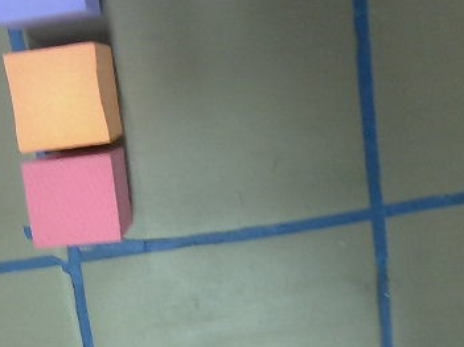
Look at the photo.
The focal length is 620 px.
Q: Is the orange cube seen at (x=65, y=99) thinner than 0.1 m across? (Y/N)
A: Y
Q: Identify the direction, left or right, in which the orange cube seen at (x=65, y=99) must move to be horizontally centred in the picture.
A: Right
